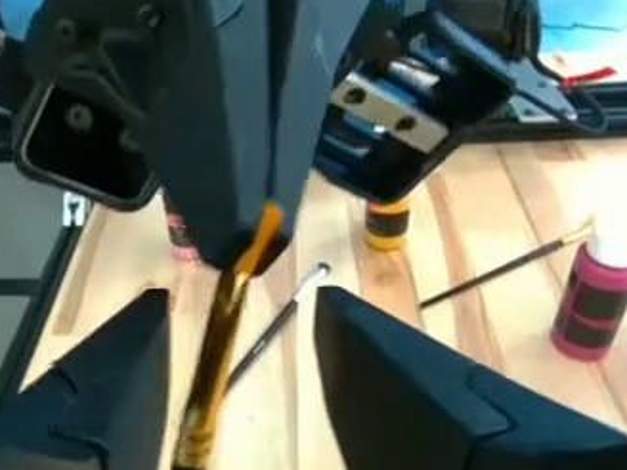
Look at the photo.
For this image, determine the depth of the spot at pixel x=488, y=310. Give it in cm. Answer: Its depth is about 45.9 cm.
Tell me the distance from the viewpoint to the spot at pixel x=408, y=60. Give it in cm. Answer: The spot at pixel x=408, y=60 sits about 18.5 cm away.
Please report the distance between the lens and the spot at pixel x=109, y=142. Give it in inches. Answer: Its depth is about 7.4 in.
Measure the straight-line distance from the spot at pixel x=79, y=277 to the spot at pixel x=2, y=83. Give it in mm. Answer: 331 mm or so.
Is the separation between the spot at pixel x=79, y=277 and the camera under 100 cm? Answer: Yes
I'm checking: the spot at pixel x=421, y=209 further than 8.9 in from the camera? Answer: Yes
